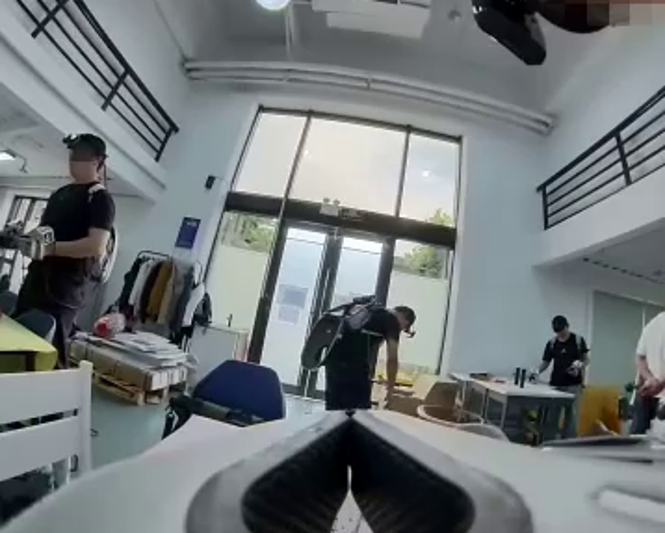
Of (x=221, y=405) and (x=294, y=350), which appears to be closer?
(x=221, y=405)

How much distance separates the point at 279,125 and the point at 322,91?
3.011ft

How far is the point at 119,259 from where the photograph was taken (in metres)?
3.757

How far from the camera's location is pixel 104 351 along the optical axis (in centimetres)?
235.4

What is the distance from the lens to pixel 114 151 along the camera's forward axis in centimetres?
290.1

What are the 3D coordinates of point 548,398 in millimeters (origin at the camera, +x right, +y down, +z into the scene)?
(1824, 1118, 1850)

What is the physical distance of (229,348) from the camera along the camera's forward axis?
3290mm

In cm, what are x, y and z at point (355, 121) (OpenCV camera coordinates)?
(37.1, -247.2, 448.0)

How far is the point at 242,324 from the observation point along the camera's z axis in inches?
150.37

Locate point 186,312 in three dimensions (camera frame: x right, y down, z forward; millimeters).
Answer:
(-1749, 545, 3155)

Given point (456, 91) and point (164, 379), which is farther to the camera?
point (456, 91)

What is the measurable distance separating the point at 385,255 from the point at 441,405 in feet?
7.023

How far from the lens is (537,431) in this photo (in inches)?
77.47

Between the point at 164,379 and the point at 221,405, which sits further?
the point at 164,379

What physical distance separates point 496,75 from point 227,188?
4898 millimetres

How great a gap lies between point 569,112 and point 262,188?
495.8 centimetres

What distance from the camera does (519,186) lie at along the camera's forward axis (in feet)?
12.557

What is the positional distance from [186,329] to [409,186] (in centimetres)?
371.8

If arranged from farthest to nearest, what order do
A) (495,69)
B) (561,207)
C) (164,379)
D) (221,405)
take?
(495,69)
(561,207)
(164,379)
(221,405)

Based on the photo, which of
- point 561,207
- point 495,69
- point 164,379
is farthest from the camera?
point 495,69

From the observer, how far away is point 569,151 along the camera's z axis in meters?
3.185

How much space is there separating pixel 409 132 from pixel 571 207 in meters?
2.766

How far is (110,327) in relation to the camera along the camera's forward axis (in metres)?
2.554
